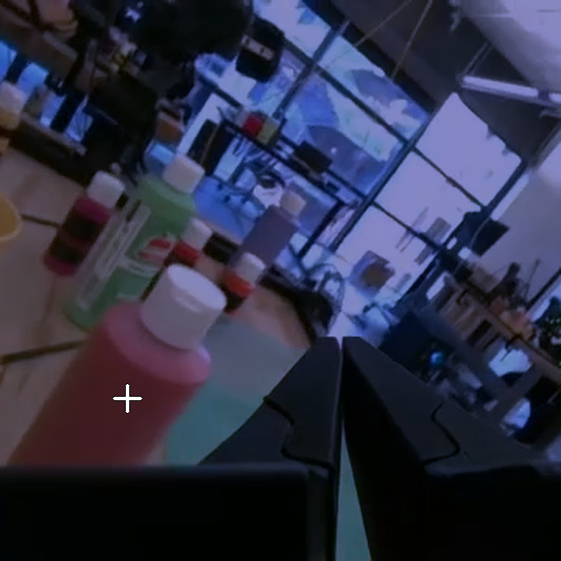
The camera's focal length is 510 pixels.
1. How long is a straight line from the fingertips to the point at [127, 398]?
Around 0.112 meters, I'd say.
